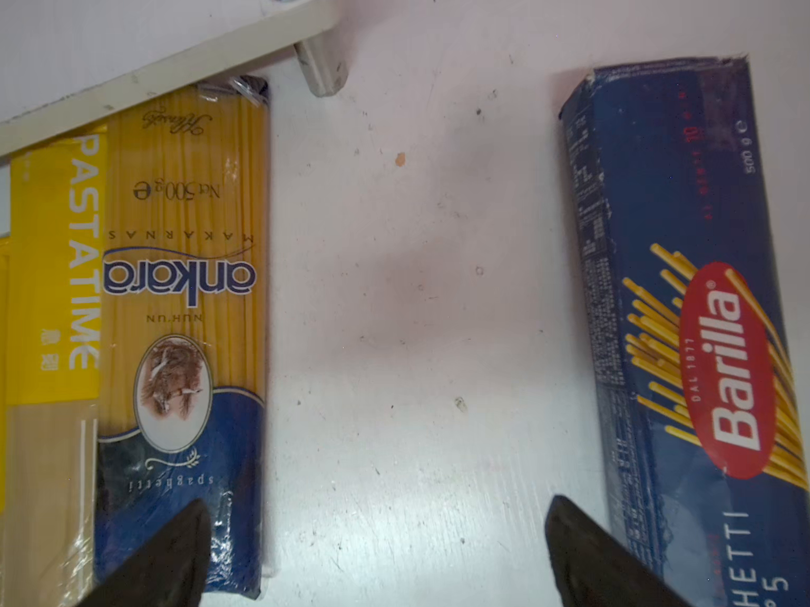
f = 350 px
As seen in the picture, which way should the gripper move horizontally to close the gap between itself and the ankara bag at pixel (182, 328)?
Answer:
left
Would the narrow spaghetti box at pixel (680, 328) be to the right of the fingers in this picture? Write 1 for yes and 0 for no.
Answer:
1
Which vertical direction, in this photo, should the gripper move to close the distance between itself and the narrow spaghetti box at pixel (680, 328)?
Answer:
up
